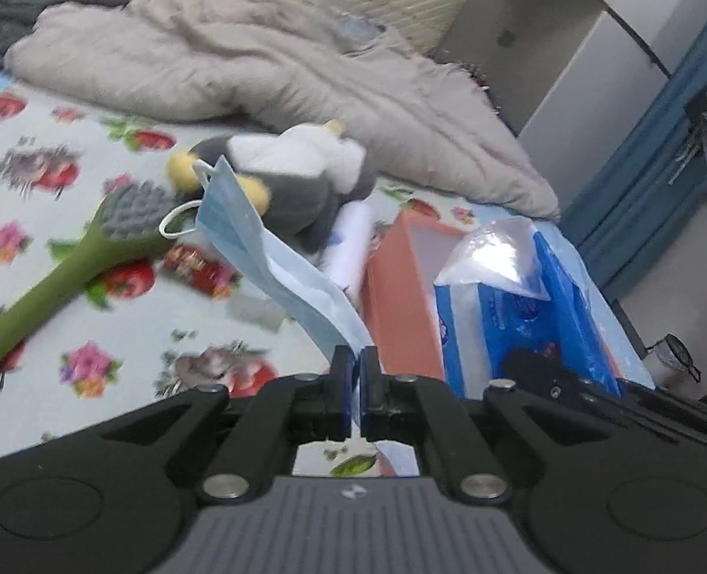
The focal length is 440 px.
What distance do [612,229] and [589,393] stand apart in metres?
2.504

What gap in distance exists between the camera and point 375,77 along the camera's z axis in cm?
95.1

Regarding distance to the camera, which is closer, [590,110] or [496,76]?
[590,110]

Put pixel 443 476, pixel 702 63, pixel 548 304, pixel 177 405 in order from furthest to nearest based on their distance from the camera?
pixel 702 63 > pixel 548 304 > pixel 177 405 > pixel 443 476

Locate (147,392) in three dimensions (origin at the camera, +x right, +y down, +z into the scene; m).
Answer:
(-0.184, 0.098, 0.355)

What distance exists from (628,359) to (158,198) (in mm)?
936

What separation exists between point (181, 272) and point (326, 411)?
1.278 ft

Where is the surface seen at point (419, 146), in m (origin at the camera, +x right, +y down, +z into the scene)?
(0.130, -0.277, 0.828)

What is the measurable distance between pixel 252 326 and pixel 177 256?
0.111 metres

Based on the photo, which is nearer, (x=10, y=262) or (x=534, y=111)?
(x=10, y=262)

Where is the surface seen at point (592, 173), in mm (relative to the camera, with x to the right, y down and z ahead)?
(1446, -662, 2297)

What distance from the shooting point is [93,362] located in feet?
1.131

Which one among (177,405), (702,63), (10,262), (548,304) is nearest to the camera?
(177,405)

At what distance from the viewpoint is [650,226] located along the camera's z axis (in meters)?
2.008

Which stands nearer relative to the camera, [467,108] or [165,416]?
[165,416]

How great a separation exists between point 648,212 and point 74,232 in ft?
8.310

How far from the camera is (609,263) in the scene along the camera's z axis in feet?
7.308

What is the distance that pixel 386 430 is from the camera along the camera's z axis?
10.5cm

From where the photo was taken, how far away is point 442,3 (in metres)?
1.763

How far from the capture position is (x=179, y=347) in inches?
15.84

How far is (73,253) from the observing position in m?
0.377

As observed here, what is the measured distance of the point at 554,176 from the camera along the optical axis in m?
2.248

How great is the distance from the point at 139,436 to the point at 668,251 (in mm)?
2702
